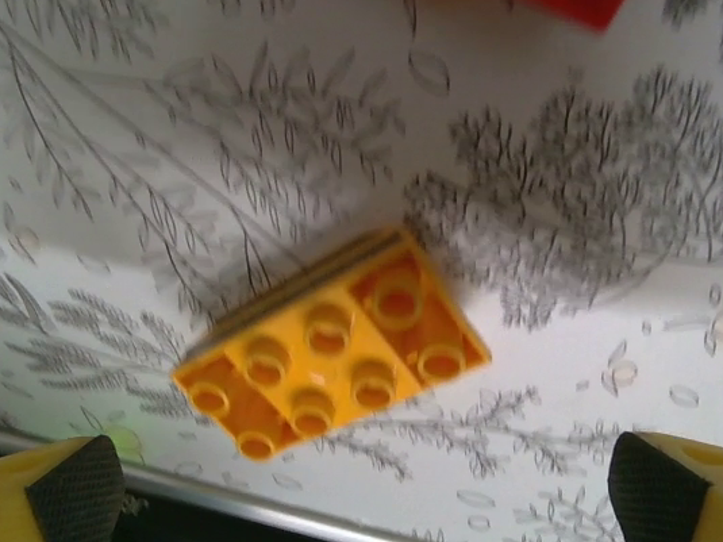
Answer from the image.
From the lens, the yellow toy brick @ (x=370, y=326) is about 10.5 centimeters away.
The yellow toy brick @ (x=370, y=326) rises 2.3 centimeters from the work surface.
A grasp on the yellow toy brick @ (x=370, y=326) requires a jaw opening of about 3.4 centimeters.
